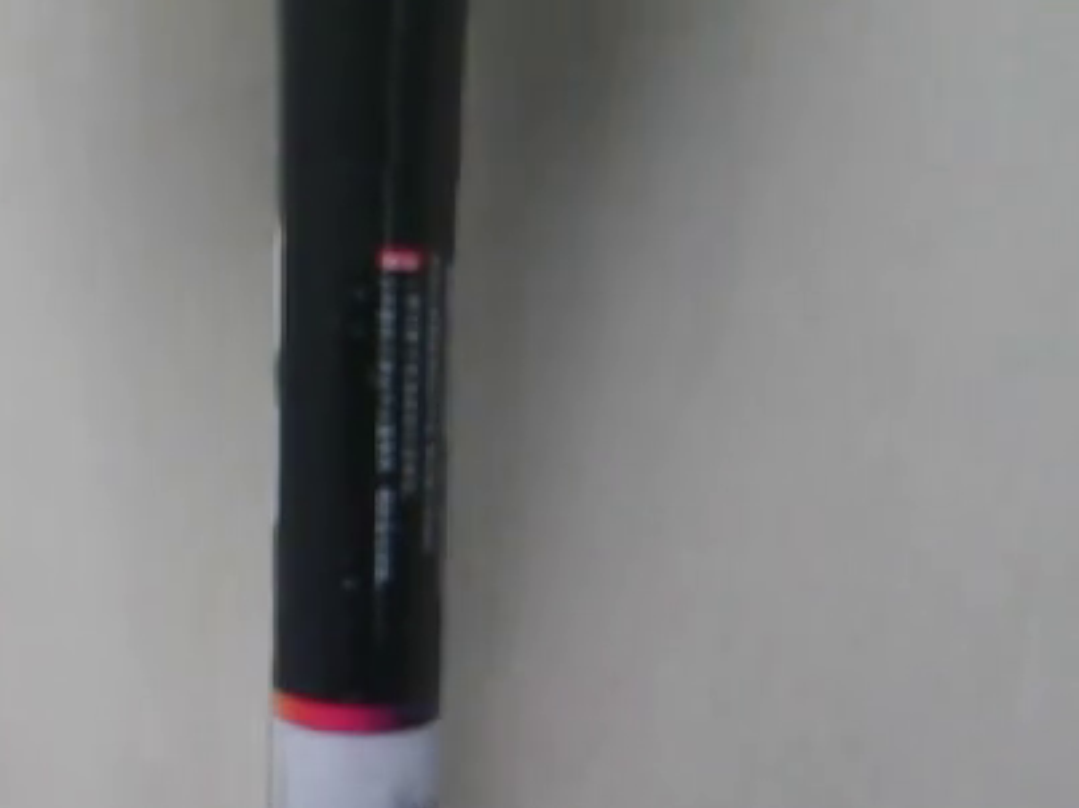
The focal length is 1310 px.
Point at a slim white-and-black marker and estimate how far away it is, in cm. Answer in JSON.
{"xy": [368, 57], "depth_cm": 9.4}
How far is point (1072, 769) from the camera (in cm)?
10.9
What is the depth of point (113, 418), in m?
0.149
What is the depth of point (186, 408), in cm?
14.4
